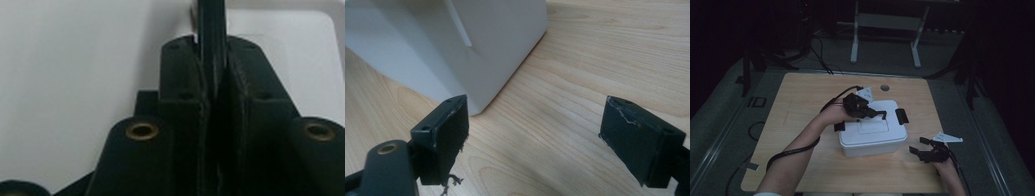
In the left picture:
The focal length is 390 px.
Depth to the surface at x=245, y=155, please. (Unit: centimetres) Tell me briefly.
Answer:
Relative to the camera, the surface at x=245, y=155 sits at a depth of 8.0 centimetres.
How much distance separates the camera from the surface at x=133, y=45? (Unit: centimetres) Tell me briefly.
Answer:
From where the picture was taken, the surface at x=133, y=45 is about 12.7 centimetres away.
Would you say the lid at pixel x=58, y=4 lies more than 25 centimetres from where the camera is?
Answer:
no
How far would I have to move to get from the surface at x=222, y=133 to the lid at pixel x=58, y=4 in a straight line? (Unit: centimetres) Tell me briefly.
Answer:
Between the surface at x=222, y=133 and the lid at pixel x=58, y=4, the distance is 7.9 centimetres.
